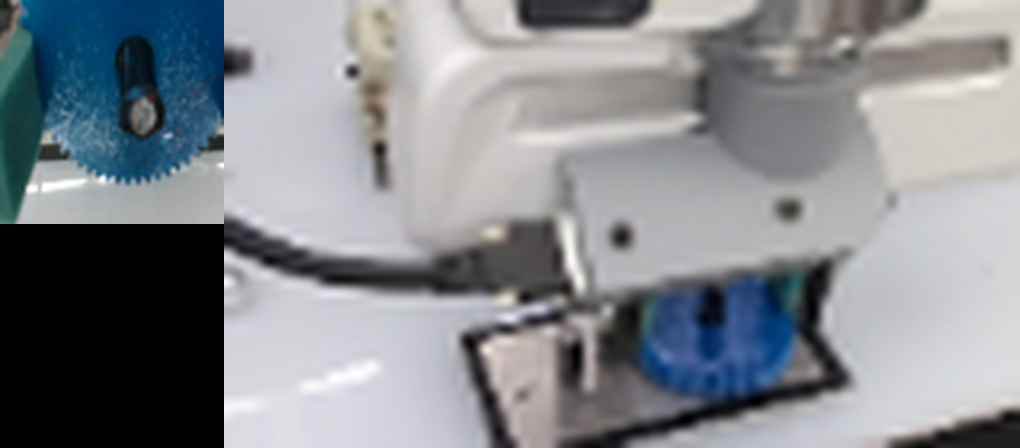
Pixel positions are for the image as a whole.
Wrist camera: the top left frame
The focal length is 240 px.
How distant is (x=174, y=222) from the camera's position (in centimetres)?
31.4

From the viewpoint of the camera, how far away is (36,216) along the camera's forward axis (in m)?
0.315

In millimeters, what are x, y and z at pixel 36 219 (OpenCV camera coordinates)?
(-106, 151, 315)

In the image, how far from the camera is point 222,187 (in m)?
0.319

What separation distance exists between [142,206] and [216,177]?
0.112 metres

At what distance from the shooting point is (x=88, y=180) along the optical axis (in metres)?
0.321

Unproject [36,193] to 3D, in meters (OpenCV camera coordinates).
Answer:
(-0.103, 0.112, 0.313)

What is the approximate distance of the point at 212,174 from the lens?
32.2cm

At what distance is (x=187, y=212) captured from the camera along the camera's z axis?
313mm

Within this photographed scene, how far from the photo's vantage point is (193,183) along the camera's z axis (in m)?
0.317

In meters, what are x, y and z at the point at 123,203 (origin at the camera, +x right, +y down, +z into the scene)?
(0.015, 0.122, 0.313)

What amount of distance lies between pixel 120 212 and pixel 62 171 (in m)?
0.097

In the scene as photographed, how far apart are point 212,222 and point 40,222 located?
0.246 m

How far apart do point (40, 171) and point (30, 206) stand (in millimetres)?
52

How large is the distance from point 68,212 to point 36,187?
0.184 feet

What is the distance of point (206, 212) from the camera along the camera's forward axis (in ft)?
1.029

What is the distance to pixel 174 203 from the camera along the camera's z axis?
312 millimetres

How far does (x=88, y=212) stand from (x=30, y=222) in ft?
0.282
